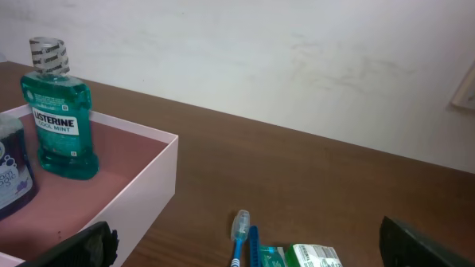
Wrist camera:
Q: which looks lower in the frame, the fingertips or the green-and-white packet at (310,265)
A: the green-and-white packet at (310,265)
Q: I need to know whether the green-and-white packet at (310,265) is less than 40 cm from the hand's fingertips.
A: yep
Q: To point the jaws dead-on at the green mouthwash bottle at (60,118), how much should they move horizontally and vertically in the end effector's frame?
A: left 20.8 cm; down 2.9 cm
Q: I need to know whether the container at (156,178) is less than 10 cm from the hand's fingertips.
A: nope
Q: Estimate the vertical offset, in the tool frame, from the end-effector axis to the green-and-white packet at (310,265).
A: down 14.9 cm
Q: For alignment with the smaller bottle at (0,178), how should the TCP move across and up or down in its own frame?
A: left 24.0 cm; down 7.0 cm
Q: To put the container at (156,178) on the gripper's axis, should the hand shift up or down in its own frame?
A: down
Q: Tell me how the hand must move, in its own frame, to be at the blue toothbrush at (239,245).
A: right 0.2 cm; down 16.1 cm; forward 14.7 cm
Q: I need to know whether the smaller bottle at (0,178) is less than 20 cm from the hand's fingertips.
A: nope
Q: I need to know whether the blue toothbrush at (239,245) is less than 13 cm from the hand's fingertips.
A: nope
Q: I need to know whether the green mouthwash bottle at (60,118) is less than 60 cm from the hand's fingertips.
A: yep
